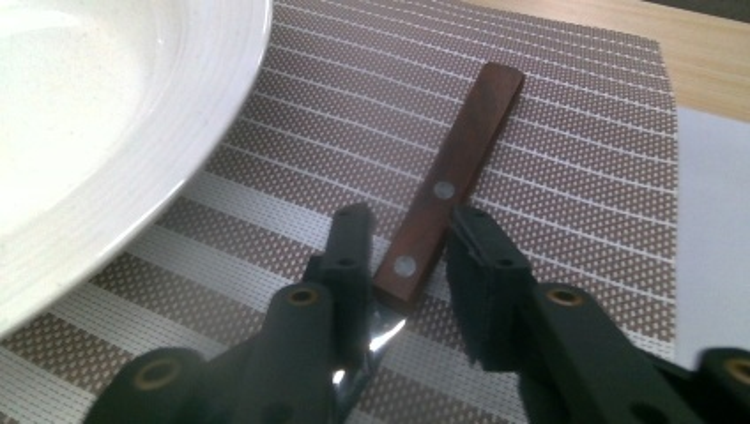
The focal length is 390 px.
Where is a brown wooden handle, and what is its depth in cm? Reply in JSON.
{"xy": [413, 255], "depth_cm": 9.9}
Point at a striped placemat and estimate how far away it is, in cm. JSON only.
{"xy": [329, 145], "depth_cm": 13.2}
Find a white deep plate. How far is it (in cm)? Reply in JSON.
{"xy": [128, 73], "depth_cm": 13.4}
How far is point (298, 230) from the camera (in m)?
0.116
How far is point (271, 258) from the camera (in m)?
0.112
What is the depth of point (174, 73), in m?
0.112
